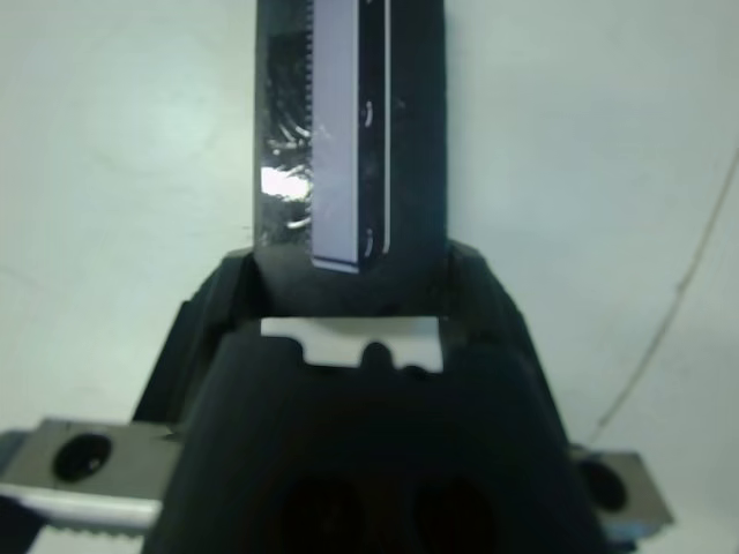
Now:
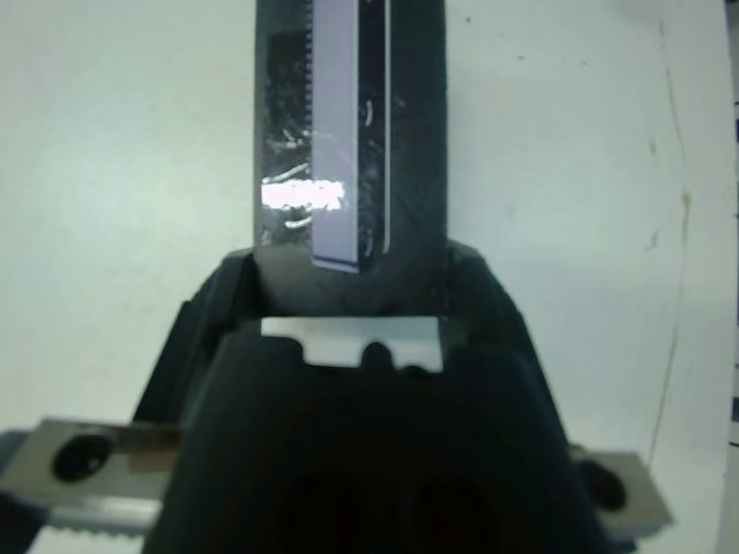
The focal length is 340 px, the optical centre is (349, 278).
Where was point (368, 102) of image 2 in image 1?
moved
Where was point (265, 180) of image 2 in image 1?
moved
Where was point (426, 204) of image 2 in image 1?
moved
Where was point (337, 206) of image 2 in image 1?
moved
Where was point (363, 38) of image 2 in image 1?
moved
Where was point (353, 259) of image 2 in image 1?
moved
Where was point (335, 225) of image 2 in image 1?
moved
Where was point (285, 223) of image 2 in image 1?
moved
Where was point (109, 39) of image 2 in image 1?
out of view
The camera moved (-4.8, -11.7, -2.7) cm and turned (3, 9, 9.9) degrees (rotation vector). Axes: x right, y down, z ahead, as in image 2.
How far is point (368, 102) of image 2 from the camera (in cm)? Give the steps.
Match in image 1: it moved, so can't triangulate
Depth by eye ≈ 9.5 cm
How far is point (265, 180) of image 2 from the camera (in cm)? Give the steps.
Match in image 1: it moved, so can't triangulate
Depth by eye ≈ 10.1 cm
